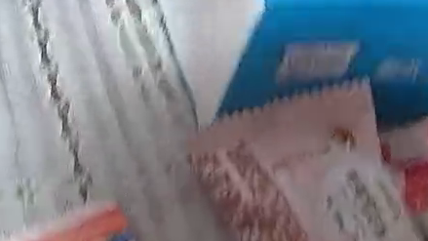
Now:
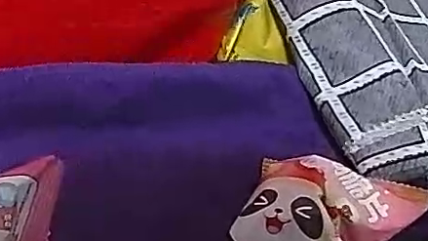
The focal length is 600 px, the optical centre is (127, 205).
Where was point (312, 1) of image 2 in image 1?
out of view
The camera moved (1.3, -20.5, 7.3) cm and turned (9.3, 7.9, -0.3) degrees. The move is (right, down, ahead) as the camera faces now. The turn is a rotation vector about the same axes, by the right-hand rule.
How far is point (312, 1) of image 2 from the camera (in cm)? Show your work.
Match in image 1: out of view, so can't triangulate
Depth by eye ≈ 27.1 cm
